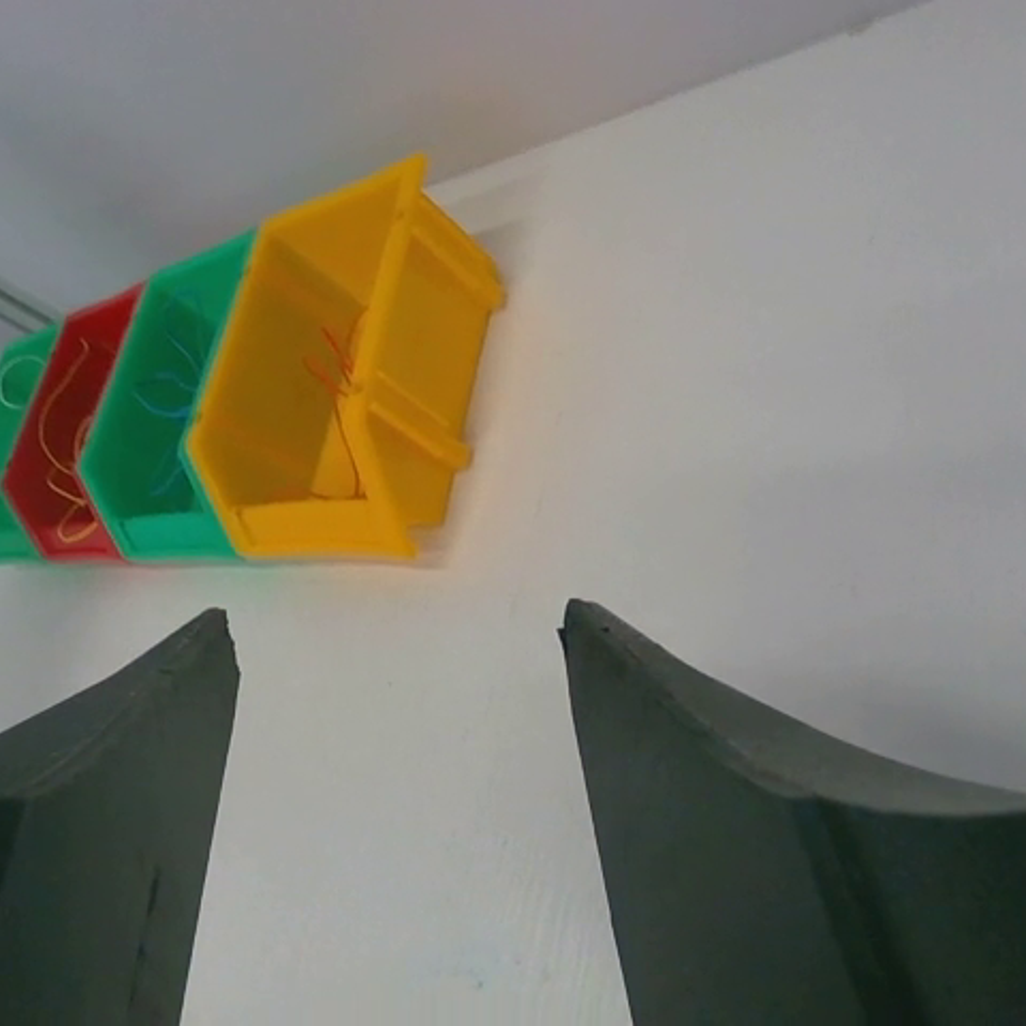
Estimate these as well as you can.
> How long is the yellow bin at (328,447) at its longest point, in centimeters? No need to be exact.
19 centimeters
